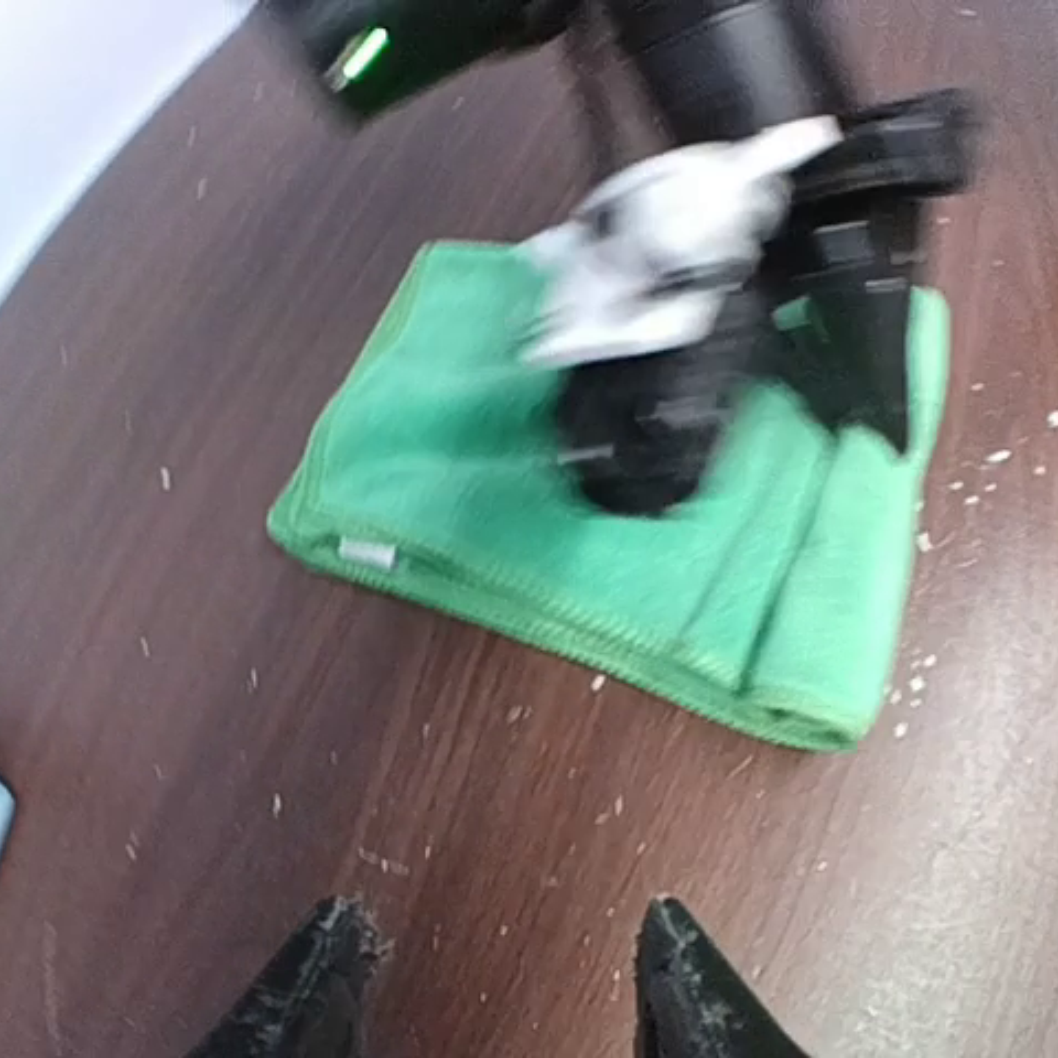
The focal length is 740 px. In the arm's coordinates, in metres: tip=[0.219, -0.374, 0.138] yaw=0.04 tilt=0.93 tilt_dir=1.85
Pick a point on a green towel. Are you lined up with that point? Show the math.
Green towel: at (750, 607)
Going straight down, the gripper lands at: (621, 913)
Gap right in the picture ≈ 0.044 m
Gap up in the picture ≈ 0.081 m
Picture right, in the arm's axes = (cos(yaw), sin(yaw)) = (cos(0.04), sin(0.04)) = (0.999, 0.040)
Picture up, in the arm's axes = (-sin(yaw), cos(yaw)) = (-0.040, 0.999)
Move = gap right × picture right + gap up × picture up = 0.044 × (0.999, 0.040) + 0.081 × (-0.040, 0.999) = (0.041, 0.083) m
Target = tip + move = (0.219, -0.374) + (0.041, 0.083) = (0.260, -0.291) m
Length of the move = √(0.041² + 0.083²) = 0.093 m
Lined up (within 0.02 m)? 0.093 ≥ 0.02, so no
